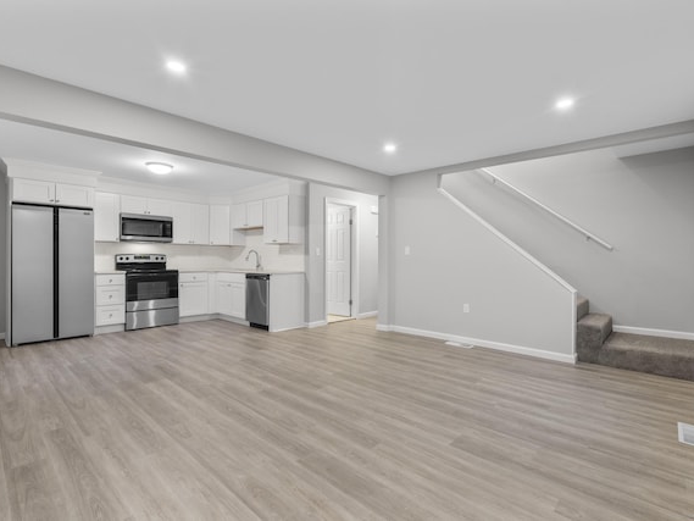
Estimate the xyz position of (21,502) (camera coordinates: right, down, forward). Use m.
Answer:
(-1.55, 1.15, 1.75)

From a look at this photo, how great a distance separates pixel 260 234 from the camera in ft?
23.2

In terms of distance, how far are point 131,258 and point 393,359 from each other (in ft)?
15.9

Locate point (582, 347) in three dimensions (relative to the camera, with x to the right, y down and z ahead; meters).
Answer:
(2.56, 0.94, 3.82)

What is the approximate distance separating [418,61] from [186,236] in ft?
18.7

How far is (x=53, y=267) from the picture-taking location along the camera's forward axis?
5.09m

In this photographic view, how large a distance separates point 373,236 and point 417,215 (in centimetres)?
183

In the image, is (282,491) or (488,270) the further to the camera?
(488,270)

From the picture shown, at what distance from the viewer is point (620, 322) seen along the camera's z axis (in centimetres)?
441

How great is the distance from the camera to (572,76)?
2460mm

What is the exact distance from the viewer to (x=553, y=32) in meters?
1.98

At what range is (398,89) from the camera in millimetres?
2696

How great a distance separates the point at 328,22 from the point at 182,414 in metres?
2.77

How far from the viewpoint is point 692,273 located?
396 cm

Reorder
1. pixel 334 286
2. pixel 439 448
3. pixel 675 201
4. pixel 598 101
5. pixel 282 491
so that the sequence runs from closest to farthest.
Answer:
pixel 282 491 < pixel 439 448 < pixel 598 101 < pixel 675 201 < pixel 334 286

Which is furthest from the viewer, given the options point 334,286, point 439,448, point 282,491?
point 334,286

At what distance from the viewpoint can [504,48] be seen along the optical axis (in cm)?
213

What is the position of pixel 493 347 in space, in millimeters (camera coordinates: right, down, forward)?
(1843, 1090, 4453)

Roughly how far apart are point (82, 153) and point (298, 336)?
3553 millimetres

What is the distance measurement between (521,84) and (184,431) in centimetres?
339

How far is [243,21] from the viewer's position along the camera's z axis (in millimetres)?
1937
